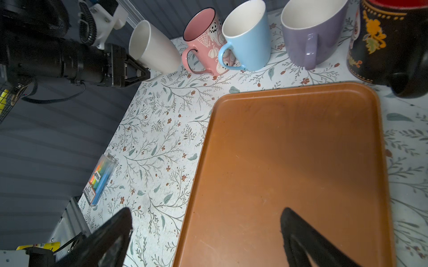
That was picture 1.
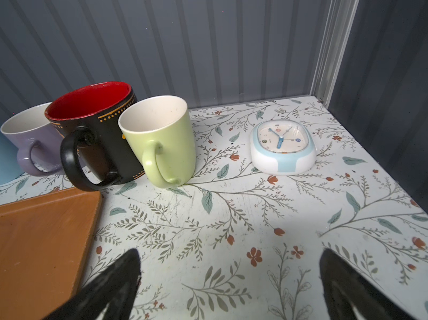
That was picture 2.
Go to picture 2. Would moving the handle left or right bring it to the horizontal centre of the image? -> right
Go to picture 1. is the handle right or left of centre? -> right
